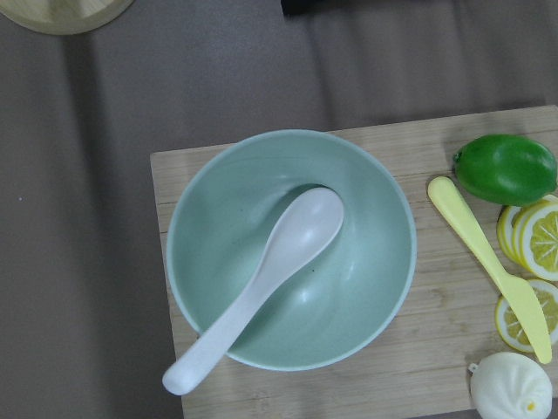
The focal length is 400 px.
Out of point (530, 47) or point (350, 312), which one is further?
point (530, 47)

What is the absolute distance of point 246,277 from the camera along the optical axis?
0.261 metres

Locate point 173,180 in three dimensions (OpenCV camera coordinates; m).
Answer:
(-0.084, -0.022, 0.320)

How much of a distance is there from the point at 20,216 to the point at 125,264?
3.75 inches

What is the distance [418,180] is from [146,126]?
225 millimetres

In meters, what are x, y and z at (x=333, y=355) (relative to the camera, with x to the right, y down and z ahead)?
(0.031, 0.084, 0.231)

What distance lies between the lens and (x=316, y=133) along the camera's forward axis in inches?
8.10

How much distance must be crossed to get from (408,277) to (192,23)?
0.261 metres

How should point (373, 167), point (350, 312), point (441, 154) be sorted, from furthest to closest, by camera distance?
1. point (441, 154)
2. point (350, 312)
3. point (373, 167)

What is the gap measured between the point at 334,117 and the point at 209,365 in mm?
215

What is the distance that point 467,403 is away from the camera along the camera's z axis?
0.330m

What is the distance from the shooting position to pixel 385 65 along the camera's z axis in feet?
1.095

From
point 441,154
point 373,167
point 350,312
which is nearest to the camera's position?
point 373,167

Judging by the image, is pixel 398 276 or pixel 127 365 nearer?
pixel 398 276

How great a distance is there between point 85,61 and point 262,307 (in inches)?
9.76

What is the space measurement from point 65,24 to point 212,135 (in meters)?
0.147

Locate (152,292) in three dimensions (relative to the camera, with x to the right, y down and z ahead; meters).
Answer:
(-0.106, 0.070, 0.333)

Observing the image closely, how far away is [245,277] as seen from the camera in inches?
10.26

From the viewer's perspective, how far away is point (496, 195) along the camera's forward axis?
0.956 ft

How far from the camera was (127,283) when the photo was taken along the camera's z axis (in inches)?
13.12

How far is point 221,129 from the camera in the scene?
0.333m

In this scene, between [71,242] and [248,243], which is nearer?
[248,243]

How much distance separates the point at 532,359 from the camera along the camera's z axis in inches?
12.79
